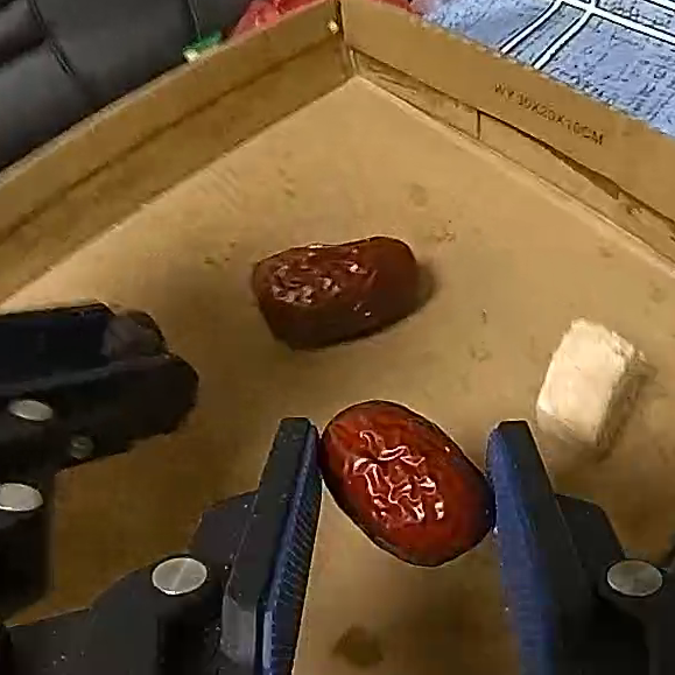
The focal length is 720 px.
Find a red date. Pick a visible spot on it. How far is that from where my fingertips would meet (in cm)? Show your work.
Where the fingertips would meet: at (401, 450), depth ~ 12.9 cm
Red date: at (403, 482), depth ~ 10.9 cm
Ahead = object depth - fingertip depth = 10.9 - 12.9 = -2.0 cm
Right of the fingertips ~ 0.0 cm
Down from the fingertips ~ 0.0 cm
Distance = sqrt(ahead**2 + right**2 + down**2) = sqrt((-2.0)**2 + 0.0**2 + 0.0**2) = 2.0 cm
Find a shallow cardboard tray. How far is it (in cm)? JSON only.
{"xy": [351, 119], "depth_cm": 26.6}
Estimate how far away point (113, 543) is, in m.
0.160
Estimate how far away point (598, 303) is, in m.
0.195
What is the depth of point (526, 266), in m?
0.207
